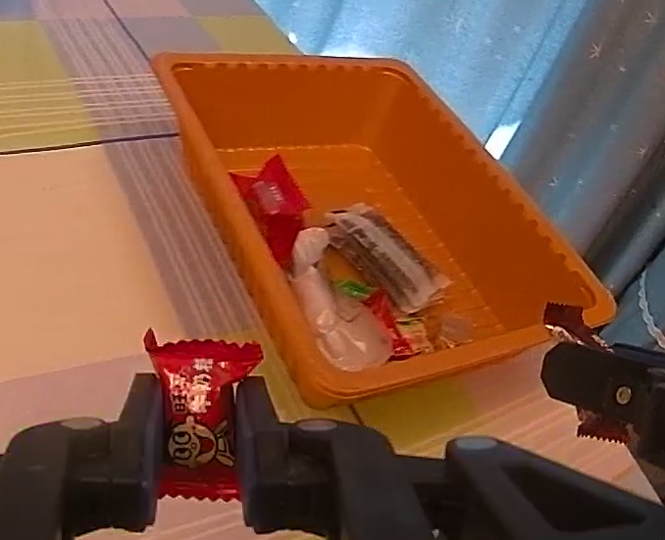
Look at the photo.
[request] Please report the distance between the lens and pixel column 417, row 531. Reply in plain English.
[reply] The depth of pixel column 417, row 531 is 7.6 centimeters.
[request] Depth reading at pixel column 431, row 94? Reply in plain English.
[reply] Pixel column 431, row 94 sits 54.0 centimeters from the camera.
[request] Estimate how far from the lens pixel column 221, row 440 is. Reply in plain English.
[reply] Looking through the camera, pixel column 221, row 440 is about 14.4 centimeters away.
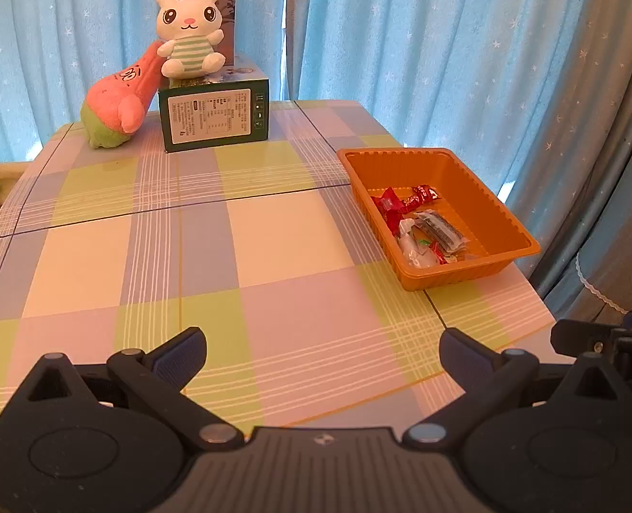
[request] Please report the distance between the lens and pixel column 180, row 159. Reply in plain English.
[reply] The depth of pixel column 180, row 159 is 60.0 centimeters.
[request] Depth reading at pixel column 282, row 157? Reply in plain English.
[reply] Pixel column 282, row 157 sits 63.2 centimeters from the camera.
[request] Estimate how far from the lens pixel column 525, row 217 is. Reply in plain English.
[reply] Looking through the camera, pixel column 525, row 217 is about 124.9 centimeters away.
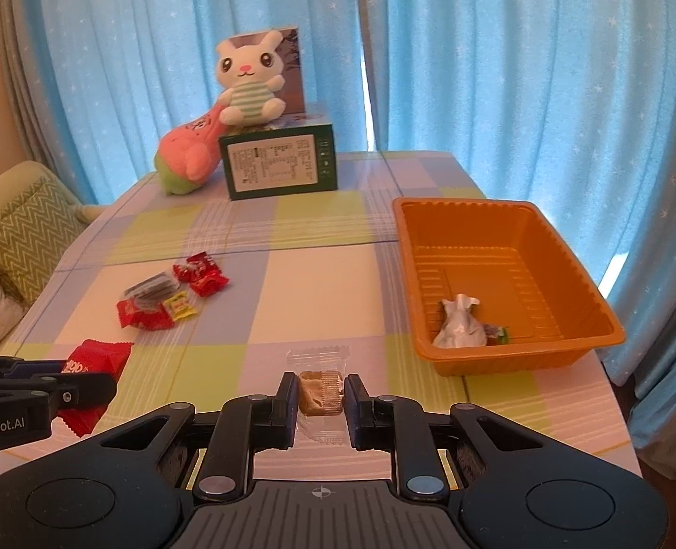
[request] Please report the distance between the lens and pixel column 43, row 185. Reply in plain English.
[reply] The depth of pixel column 43, row 185 is 97.7 centimeters.
[request] Depth reading at pixel column 268, row 86? Reply in plain English.
[reply] Pixel column 268, row 86 sits 56.3 centimeters from the camera.
[request] Estimate how far from the lens pixel column 558, row 221 is. Reply in plain English.
[reply] Looking through the camera, pixel column 558, row 221 is about 86.4 centimeters away.
